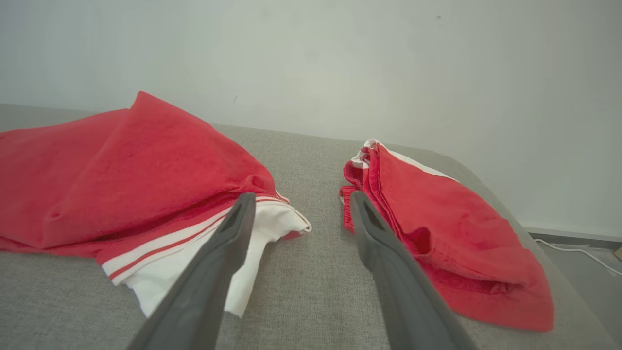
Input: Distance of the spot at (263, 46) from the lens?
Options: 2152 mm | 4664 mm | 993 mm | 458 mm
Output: 458 mm
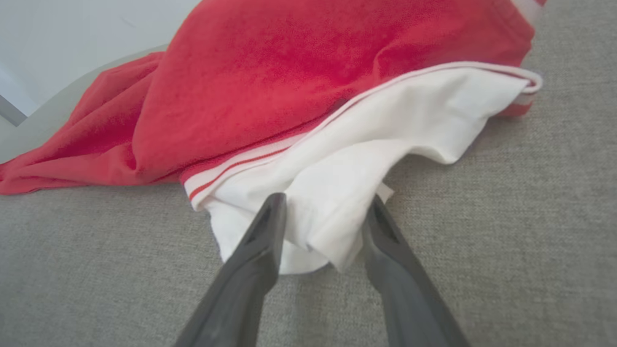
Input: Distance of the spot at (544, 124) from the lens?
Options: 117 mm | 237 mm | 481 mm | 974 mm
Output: 117 mm
